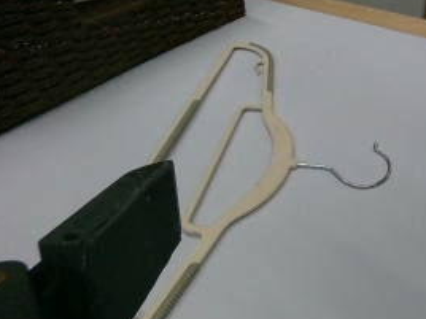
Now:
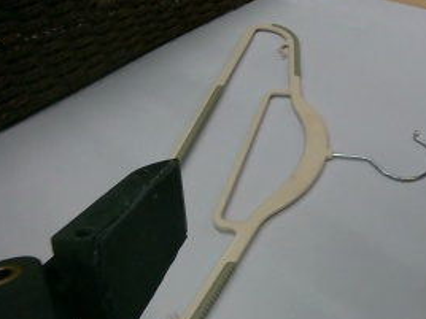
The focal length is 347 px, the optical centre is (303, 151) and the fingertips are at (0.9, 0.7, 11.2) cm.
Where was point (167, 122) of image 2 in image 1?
[143, 135]
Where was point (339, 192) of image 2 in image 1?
[301, 199]
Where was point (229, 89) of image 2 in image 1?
[205, 104]
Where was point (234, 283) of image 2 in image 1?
[197, 282]
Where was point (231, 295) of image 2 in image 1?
[193, 294]
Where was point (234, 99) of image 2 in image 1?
[209, 113]
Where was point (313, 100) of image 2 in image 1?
[283, 114]
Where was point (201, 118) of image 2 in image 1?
[176, 130]
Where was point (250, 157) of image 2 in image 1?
[220, 167]
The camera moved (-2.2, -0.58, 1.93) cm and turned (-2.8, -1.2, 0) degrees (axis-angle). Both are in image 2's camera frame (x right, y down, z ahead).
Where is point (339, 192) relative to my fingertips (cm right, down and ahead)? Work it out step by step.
Same point in image 1: (301, 199)
Lens distortion: small
With the camera's turn undone = (301, 199) rotated by (2.8, 1.2, 0) degrees = (308, 182)
Disparity in x = 308 - 339 = -31 px
Pixels from centre = 308 - 303 = 5 px
Depth = (focal length · move right - pixels from centre · move ahead) / disparity = (347 · (-2.2) - 5 · 1.93) / (-31) = (-763.4 - 9.65) / (-31) = -773.05 / (-31) = 24.9 cm
Right of the camera = (x - centre x) · depth / focal length = (339 - 303) · 24.9 / 347 = 2.6 cm
Down from the camera = (y - centre y) · depth / focal length = (192 - 151) · 24.9 / 347 = 2.9 cm
Offset = (right, down, depth) - fingertips = (2.6, 2.9, 24.9) - (0.9, 0.7, 11.2) = (1.7, 2.2, 13.7) cm
If I closed now, would that point be between the fingertips? no
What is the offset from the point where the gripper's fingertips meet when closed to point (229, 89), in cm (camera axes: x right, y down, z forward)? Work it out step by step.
Same point in image 1: (205, 104)
Lens distortion: small
With the camera's turn undone = (205, 104) rotated by (2.8, 1.2, 0) degrees = (212, 87)
Disparity in x = 212 - 229 = -17 px
Pixels from centre = 212 - 303 = -91 px
Depth = (focal length · move right - pixels from centre · move ahead) / disparity = (347 · (-2.2) - (-91) · 1.93) / (-17) = (-763.4 - (-175.63)) / (-17) = -587.77 / (-17) = 34.6 cm
Right of the camera = (x - centre x) · depth / focal length = (229 - 303) · 34.6 / 347 = -7.4 cm
Down from the camera = (y - centre y) · depth / focal length = (89 - 151) · 34.6 / 347 = -6.2 cm
Offset = (right, down, depth) - fingertips = (-7.4, -6.2, 34.6) - (0.9, 0.7, 11.2) = (-8.3, -6.9, 23.4) cm
If I closed now, would that point be between the fingertips? no
